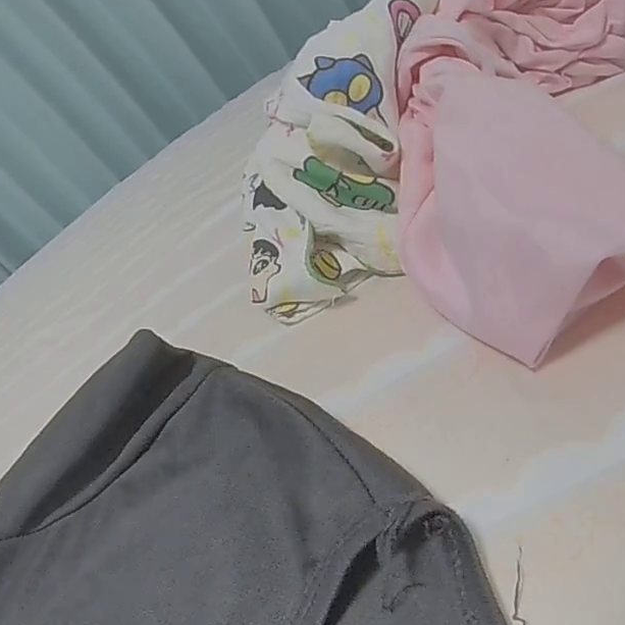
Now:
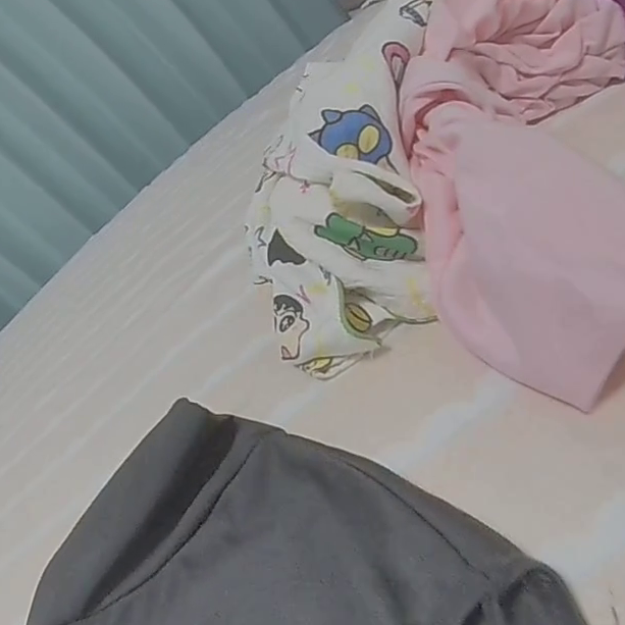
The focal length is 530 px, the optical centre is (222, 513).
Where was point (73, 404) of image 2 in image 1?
[64, 339]
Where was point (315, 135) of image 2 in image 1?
[305, 79]
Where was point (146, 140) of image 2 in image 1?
[183, 91]
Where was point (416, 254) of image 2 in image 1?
[392, 205]
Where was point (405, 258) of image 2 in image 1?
[381, 208]
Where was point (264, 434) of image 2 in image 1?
[214, 369]
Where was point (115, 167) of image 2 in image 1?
[149, 116]
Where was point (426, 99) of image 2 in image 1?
[424, 53]
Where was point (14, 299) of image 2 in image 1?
[35, 238]
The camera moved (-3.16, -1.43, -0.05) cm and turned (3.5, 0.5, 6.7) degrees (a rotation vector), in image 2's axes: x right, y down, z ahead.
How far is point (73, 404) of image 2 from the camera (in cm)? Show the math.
Same point in image 1: (64, 339)
Lens distortion: too large to triangulate
Estimated depth ≈ 51.1 cm
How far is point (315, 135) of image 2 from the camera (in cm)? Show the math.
Same point in image 1: (305, 79)
Lens distortion: too large to triangulate
Estimated depth ≈ 22.6 cm
